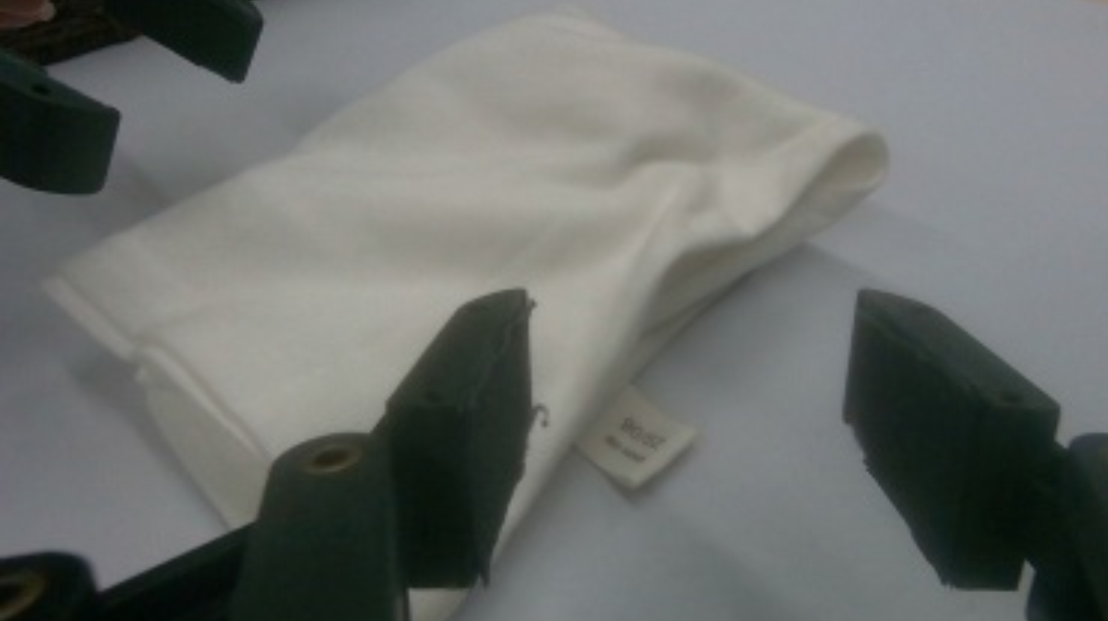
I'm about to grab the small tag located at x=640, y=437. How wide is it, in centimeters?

2.1 centimeters.

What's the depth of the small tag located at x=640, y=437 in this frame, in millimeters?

162 millimeters.

